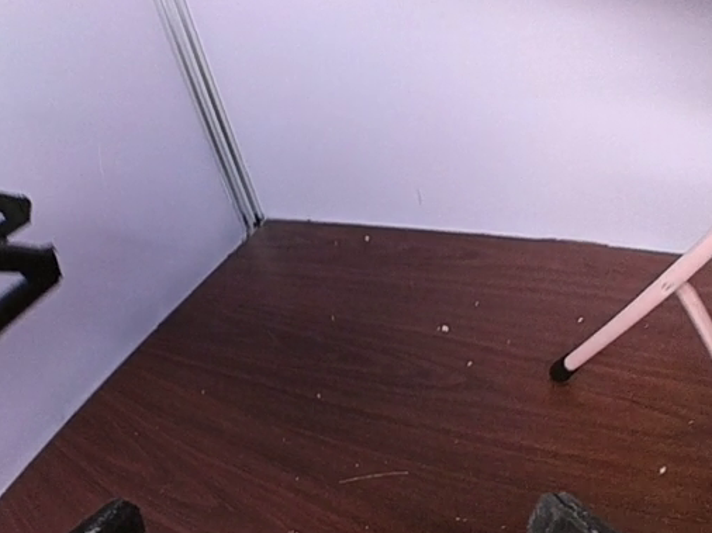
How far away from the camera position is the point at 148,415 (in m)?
0.459

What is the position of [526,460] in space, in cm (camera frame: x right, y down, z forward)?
(13.3, 14.8, 33.2)

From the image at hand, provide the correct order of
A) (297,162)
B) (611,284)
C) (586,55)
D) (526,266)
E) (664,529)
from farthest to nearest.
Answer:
1. (297,162)
2. (526,266)
3. (611,284)
4. (586,55)
5. (664,529)

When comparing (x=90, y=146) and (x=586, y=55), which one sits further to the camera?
(x=90, y=146)

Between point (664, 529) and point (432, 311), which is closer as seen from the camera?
point (664, 529)

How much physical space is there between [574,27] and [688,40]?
12.0cm

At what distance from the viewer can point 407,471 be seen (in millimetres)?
351

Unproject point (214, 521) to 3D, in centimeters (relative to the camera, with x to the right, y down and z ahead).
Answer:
(-11.5, 21.0, 34.3)

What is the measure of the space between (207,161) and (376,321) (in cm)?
40.7

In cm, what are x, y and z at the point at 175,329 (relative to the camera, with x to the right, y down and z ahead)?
(-23.0, 8.1, 57.7)

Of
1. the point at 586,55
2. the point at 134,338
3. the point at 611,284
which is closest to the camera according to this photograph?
the point at 586,55

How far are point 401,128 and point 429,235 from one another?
143mm

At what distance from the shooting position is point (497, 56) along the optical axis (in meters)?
0.471

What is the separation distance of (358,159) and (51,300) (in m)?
0.446

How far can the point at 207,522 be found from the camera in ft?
1.126

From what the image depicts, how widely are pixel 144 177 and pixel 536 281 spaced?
532mm

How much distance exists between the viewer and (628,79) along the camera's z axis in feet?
1.352

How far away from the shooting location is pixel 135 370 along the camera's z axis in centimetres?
52.4

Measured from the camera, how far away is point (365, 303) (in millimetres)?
537

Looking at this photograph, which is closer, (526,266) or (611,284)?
(611,284)

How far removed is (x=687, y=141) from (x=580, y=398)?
29.5 cm

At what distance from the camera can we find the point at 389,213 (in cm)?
66.8

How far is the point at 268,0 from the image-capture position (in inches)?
21.70
